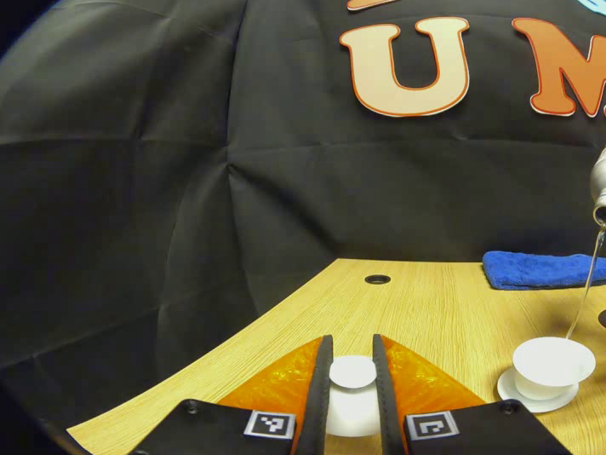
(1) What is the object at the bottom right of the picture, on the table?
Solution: A white bowl-shaped cup on a saucer
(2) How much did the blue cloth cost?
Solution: I can't tell the cloth's price from this photo.
(3) The spot at pixel 188,381 closer than the spot at pixel 420,255? True or false?
Solution: True
(4) Now find how far the wooden table @ 432,315 is from the spot at pixel 188,381. Report lengths in cm.
Solution: 37.7 cm
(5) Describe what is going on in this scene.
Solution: A gripper with black and orange fingers holds a white, round-topped object over a light wooden table. On the right, a thin stream of liquid pours from a spout into a white cup, with a folded blue cloth behind it. A black sheet with large cut-out letters on it hangs in the background.
